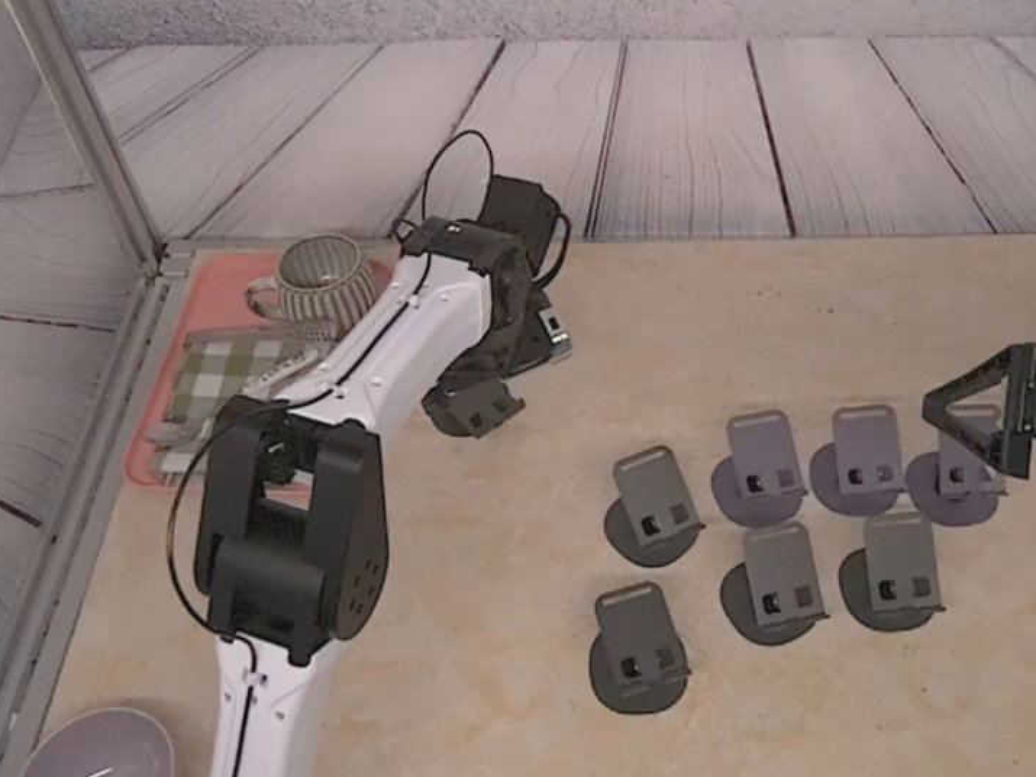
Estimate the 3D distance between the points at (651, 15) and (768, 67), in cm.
13.2
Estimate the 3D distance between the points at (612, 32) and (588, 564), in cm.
51.4
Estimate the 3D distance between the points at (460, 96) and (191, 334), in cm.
37.4
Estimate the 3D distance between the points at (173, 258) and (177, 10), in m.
0.325
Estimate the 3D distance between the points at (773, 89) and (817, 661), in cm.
56.3
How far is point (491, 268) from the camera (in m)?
0.736
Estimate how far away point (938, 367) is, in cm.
112.4
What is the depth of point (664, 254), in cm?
124.2
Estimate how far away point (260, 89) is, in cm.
112.0
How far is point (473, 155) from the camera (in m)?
1.192
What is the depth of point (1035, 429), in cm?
53.5
